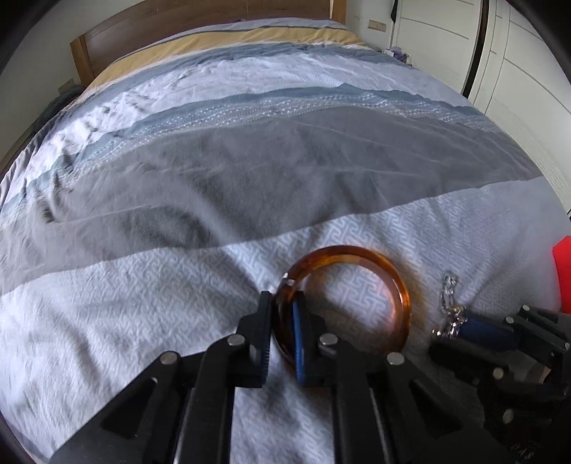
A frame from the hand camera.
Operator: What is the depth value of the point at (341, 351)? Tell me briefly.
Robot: I'd say 0.069 meters.
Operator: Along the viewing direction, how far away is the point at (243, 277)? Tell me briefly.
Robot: The point at (243, 277) sits about 0.114 meters away.
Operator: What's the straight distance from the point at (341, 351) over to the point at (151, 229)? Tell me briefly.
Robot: Looks like 0.134 meters.
